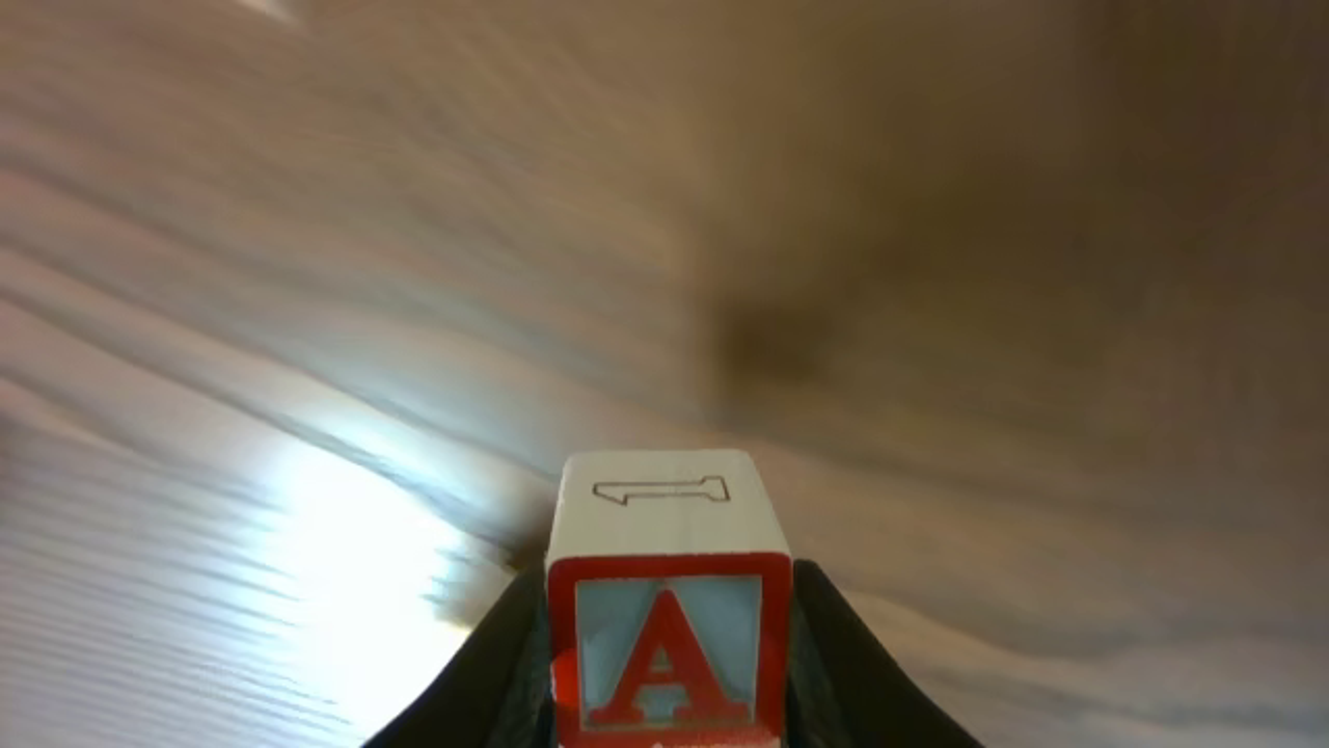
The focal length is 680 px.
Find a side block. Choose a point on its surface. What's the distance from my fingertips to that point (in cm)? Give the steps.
Where the fingertips would meet: at (656, 618), depth ≈ 9.5 cm
Side block: at (667, 564), depth ≈ 7.8 cm
Forward = object depth - fingertip depth = 7.8 - 9.5 = -1.7 cm
Right of the fingertips ≈ 0.1 cm
Down from the fingertips ≈ -1.2 cm
Straight-line distance = √(forward² + right² + down²) = √((-1.7)² + 0.1² + (-1.2)²) = 2.1 cm
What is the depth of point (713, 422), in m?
0.159
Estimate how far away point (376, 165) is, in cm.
15.2
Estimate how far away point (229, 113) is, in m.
0.151
